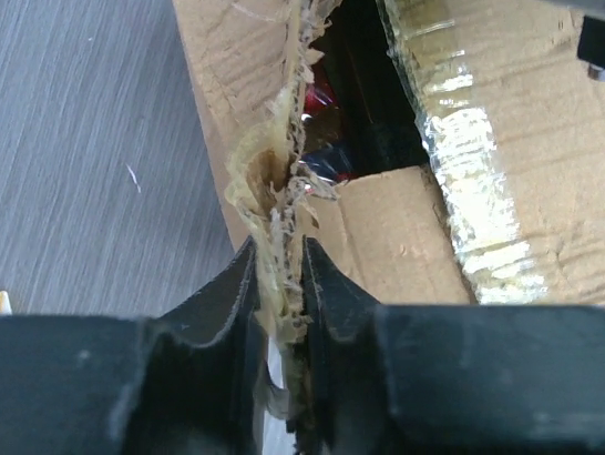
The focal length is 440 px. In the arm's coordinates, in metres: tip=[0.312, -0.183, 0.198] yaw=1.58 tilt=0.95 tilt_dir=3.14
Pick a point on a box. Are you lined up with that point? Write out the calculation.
Box: pixel (544, 226)
Going straight down, the gripper lands at: (282, 232)
Error right in the picture ≈ 0.097 m
Error up in the picture ≈ 0.006 m
Picture right, in the arm's axes = (cos(yaw), sin(yaw)) = (cos(1.58), sin(1.58)) = (-0.009, 1.000)
Picture up, in the arm's axes = (-sin(yaw), cos(yaw)) = (-1.000, -0.009)
Move = error right * picture right + error up * picture up = 0.097 * (-0.009, 1.000) + 0.006 * (-1.000, -0.009) = (-0.007, 0.097) m
Target = tip + move = (0.312, -0.183) + (-0.007, 0.097) = (0.305, -0.086) m
Distance to move = sqrt((-0.007)^2 + 0.097^2) = 0.097 m
Lined up (within 0.02 m)? 0.097 >= 0.02, so no
